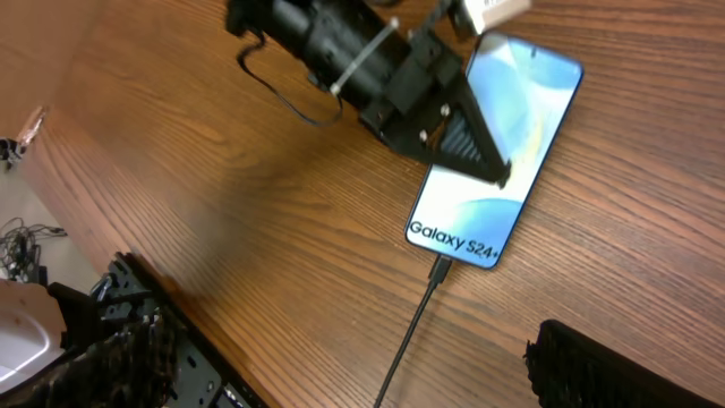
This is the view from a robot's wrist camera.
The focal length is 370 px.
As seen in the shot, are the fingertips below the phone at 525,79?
yes
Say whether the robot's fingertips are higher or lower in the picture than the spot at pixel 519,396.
higher
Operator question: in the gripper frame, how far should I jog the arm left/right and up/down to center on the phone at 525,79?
4.6 in right, 1.7 in up
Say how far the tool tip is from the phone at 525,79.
9.3 in
